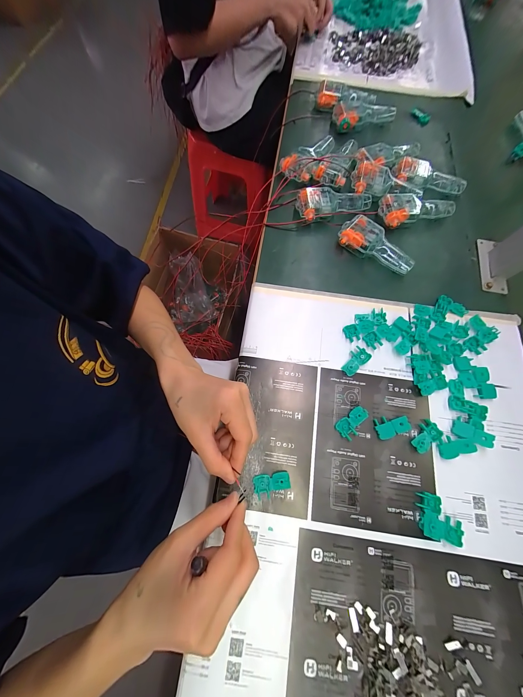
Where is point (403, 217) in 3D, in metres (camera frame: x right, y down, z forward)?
(0.237, -0.219, 0.387)

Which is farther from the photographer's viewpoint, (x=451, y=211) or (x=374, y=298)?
(x=451, y=211)

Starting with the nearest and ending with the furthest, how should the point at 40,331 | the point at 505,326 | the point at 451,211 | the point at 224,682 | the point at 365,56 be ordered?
the point at 40,331, the point at 224,682, the point at 505,326, the point at 451,211, the point at 365,56

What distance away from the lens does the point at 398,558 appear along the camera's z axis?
0.254 metres

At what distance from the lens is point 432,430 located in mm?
294

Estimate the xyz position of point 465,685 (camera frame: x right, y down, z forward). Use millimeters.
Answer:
(196, 323, 223)

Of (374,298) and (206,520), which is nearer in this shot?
(206,520)

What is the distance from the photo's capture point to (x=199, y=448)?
0.212 m

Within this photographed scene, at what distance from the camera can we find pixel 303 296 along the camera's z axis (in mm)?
361

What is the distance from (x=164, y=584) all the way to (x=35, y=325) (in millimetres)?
217

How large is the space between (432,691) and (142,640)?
276 mm

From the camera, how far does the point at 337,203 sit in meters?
0.393

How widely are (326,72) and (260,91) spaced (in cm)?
19.4

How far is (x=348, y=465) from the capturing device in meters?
0.285

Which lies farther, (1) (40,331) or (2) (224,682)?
(2) (224,682)

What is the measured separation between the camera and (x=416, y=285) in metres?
0.367

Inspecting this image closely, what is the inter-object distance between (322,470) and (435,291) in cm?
32.1

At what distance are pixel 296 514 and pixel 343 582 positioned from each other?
77 mm

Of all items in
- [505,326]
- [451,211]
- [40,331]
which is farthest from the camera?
[451,211]

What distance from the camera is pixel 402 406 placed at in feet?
1.011

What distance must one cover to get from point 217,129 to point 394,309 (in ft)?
2.650

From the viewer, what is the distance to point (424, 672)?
222 mm

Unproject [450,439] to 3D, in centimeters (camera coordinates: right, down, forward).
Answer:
(23.4, 11.3, 28.8)
